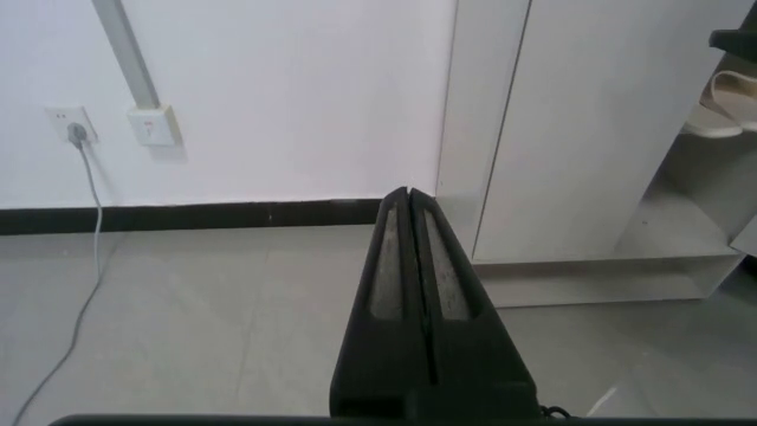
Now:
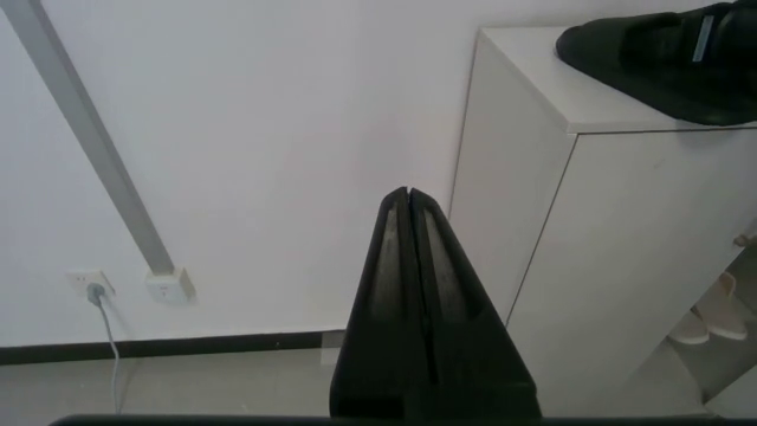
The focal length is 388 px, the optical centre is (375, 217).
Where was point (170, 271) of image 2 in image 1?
[156, 105]
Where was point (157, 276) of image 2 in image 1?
[141, 109]
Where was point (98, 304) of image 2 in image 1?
[79, 148]
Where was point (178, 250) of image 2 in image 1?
[163, 77]
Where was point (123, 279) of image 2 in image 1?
[106, 119]
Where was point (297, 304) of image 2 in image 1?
[291, 161]
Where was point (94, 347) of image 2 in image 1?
[77, 216]
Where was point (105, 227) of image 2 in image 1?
[85, 41]
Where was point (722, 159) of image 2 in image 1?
out of view
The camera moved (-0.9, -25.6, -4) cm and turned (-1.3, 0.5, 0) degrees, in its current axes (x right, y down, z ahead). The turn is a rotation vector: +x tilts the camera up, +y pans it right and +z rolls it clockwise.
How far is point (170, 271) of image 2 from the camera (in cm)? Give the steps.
Same point in image 1: (156, 105)
Lens distortion: small
Without the rotation = (156, 105) rotated by (1.3, -0.5, 0) degrees = (150, 95)
Shift in y = 95 - 271 = -176 px
Pixels from centre = 95 - 217 = -122 px
Depth = (focal length * move down - pixels from centre * move ahead) / shift = (388 * (-25.6) - (-122) * (-4)) / (-176) = (-9932.8 - 488) / (-176) = -10420.8 / (-176) = 59.2 cm
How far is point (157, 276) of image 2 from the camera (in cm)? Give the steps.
Same point in image 1: (141, 109)
Lens distortion: small
Without the rotation = (141, 109) rotated by (1.3, -0.5, 0) degrees = (135, 99)
Shift in y = 99 - 276 = -177 px
Pixels from centre = 99 - 217 = -118 px
Depth = (focal length * move down - pixels from centre * move ahead) / shift = (388 * (-25.6) - (-118) * (-4)) / (-177) = (-9932.8 - 472) / (-177) = -10404.8 / (-177) = 58.8 cm
